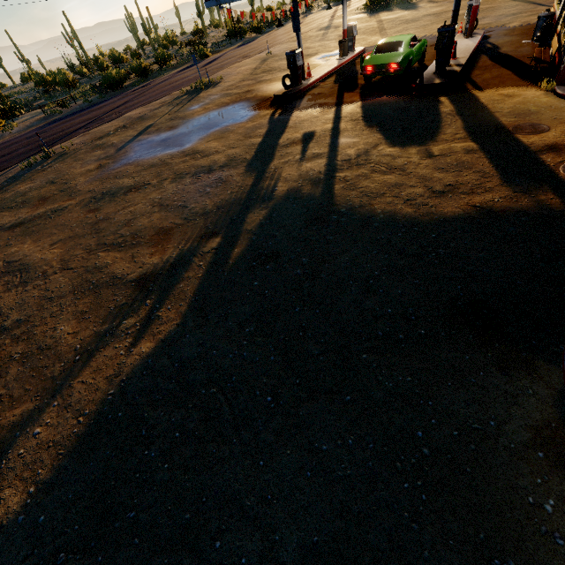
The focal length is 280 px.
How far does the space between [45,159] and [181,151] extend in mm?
8388

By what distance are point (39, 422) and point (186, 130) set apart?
537 inches

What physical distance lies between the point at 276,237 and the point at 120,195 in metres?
6.75

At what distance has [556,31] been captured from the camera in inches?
466

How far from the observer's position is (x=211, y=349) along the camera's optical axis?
4.72 m

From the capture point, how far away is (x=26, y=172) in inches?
530

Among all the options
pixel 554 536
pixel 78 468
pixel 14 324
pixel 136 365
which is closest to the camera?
pixel 554 536

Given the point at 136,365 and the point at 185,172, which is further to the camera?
the point at 185,172

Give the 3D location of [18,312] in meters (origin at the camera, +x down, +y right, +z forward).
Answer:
(0.66, -5.94, 6.35)

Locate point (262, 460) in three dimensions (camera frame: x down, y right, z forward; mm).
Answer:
(2183, -244, 3467)

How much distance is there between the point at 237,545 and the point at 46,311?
6127 millimetres

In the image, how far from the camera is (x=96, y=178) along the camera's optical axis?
11.5m

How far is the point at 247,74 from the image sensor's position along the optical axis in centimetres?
2105

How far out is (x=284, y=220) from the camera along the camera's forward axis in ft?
22.6

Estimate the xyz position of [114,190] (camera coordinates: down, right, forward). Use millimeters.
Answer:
(-3350, -6107, 10258)

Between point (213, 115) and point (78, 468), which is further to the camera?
point (213, 115)

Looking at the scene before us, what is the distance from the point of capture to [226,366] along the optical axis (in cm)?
443

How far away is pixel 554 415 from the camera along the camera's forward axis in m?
3.12

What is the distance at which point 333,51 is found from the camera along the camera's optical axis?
22.4 metres

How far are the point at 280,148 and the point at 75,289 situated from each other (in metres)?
7.67

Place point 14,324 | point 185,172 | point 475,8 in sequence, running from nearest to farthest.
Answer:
1. point 14,324
2. point 185,172
3. point 475,8

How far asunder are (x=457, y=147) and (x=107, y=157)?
559 inches

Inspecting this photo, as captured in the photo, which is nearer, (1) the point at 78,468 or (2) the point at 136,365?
(1) the point at 78,468
